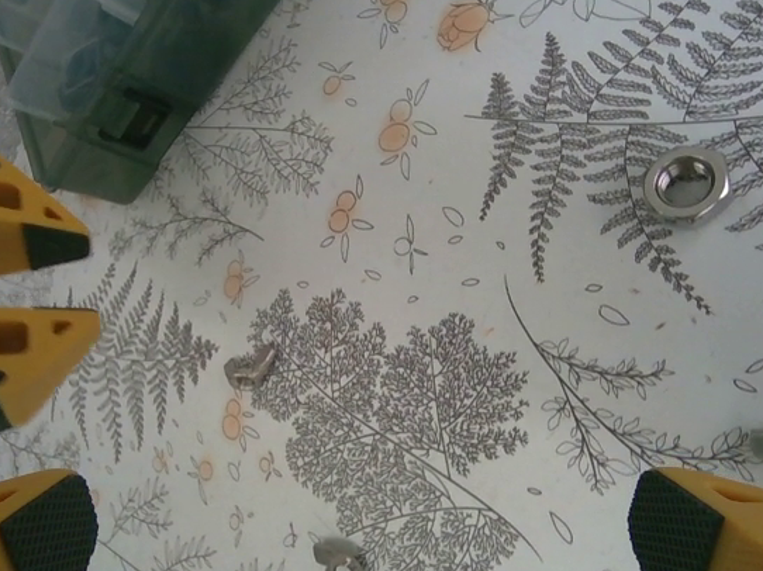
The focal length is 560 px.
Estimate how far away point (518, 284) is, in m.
0.167
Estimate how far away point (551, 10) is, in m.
0.174
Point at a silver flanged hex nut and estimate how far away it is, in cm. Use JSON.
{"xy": [683, 166], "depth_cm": 13.9}
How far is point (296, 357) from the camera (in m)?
0.215
